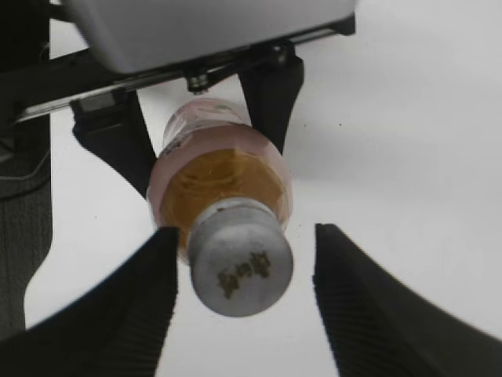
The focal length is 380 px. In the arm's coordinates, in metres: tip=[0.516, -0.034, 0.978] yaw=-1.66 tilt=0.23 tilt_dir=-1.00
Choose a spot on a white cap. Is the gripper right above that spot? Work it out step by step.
White cap: at (239, 262)
Where the gripper would land: (249, 255)
Error right in the image ≈ -0.006 m
Error up in the image ≈ 0.007 m
Image right, in the arm's axes = (cos(yaw), sin(yaw)) = (cos(-1.66), sin(-1.66)) = (-0.089, -0.996)
Image up, in the arm's axes = (-sin(yaw), cos(yaw)) = (0.996, -0.089)
Move = error right × image right + error up × image up = -0.006 × (-0.089, -0.996) + 0.007 × (0.996, -0.089) = (0.008, 0.005) m
New position = tip + move = (0.516, -0.034) + (0.008, 0.005) = (0.524, -0.029) m
Length of the move = √(0.008² + 0.005²) = 0.009 m
Lined up (within 0.02 m)? 0.009 < 0.02, so yes
